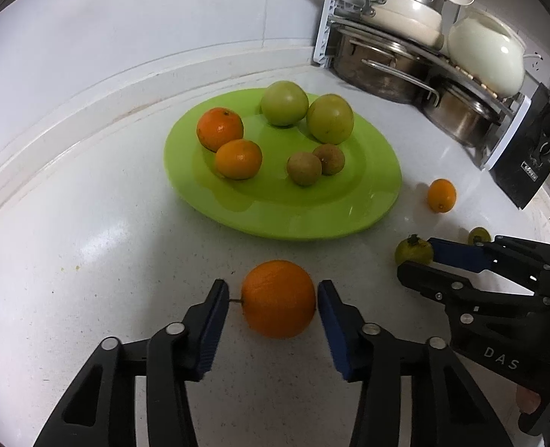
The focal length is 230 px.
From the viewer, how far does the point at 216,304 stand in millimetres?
95

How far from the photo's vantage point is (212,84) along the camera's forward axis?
310mm

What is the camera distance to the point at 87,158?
0.197 m

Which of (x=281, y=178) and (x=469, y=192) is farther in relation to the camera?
(x=469, y=192)

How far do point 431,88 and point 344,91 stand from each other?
0.167 meters

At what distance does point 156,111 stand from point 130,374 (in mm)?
304

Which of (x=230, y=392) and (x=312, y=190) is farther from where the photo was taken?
(x=312, y=190)

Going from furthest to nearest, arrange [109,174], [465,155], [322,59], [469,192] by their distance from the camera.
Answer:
[322,59] → [465,155] → [469,192] → [109,174]

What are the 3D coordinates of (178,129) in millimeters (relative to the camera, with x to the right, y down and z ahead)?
(-93, -90, 196)

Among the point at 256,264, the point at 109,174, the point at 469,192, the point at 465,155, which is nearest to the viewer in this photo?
the point at 256,264

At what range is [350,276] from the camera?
5.97 inches

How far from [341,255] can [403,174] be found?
140 millimetres

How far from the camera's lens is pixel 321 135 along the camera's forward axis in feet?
0.699

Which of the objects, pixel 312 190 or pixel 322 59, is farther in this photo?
pixel 322 59

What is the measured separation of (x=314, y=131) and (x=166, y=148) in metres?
0.140

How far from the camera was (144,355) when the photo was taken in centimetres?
6.3

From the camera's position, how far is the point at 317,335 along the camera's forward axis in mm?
127

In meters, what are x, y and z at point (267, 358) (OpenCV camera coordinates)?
(-0.004, 0.077, 0.117)

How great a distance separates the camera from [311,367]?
0.115 m

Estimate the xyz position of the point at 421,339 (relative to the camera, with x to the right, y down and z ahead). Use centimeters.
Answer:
(10.5, 8.2, 12.6)

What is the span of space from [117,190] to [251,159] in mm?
126

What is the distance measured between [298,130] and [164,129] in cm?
15.5

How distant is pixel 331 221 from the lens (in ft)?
0.514
